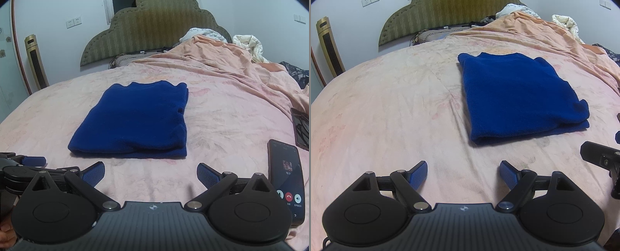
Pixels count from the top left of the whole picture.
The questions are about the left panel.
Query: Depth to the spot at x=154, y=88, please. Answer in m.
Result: ~0.367m.
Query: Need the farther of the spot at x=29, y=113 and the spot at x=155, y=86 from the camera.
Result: The spot at x=29, y=113.
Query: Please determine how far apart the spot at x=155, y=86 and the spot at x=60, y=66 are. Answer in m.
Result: ~1.462m.
